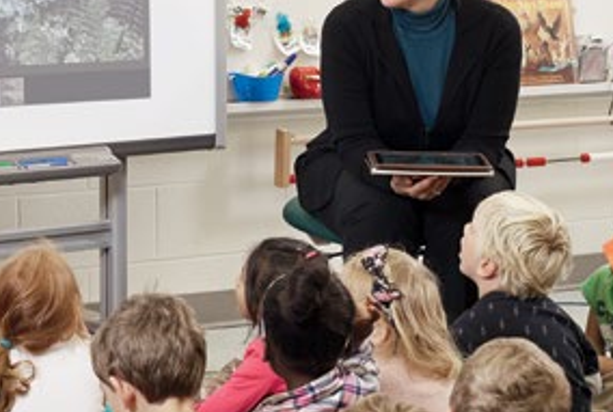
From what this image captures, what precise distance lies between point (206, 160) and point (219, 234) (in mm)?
239

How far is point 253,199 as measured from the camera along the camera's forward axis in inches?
200

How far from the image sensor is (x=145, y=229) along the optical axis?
495 centimetres

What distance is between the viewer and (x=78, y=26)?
4.02 meters

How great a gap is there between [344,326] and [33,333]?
0.77 meters

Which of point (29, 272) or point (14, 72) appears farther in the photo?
point (14, 72)

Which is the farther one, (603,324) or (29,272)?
(603,324)

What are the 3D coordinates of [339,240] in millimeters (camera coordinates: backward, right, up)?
(-3862, 78, -81)

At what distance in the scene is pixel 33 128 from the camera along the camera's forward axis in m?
3.97

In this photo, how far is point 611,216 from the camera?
18.7 ft

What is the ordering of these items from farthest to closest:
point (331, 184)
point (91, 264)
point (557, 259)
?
point (91, 264) → point (331, 184) → point (557, 259)

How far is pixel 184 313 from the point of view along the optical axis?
2.51 metres

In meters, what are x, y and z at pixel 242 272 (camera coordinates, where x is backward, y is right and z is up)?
(-3.07, -0.12, -0.13)

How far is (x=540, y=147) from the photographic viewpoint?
5505 mm

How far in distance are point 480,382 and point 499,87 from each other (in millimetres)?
1545

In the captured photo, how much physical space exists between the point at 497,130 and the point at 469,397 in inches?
60.9

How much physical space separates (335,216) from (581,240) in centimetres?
206

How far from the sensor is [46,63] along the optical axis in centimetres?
398

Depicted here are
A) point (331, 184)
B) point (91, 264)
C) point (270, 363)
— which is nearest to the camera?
point (270, 363)

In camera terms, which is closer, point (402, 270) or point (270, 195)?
point (402, 270)

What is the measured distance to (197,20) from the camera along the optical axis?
4.20 meters

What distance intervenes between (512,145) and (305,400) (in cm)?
297

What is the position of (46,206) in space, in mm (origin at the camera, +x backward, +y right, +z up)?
(-4785, -768, -1)
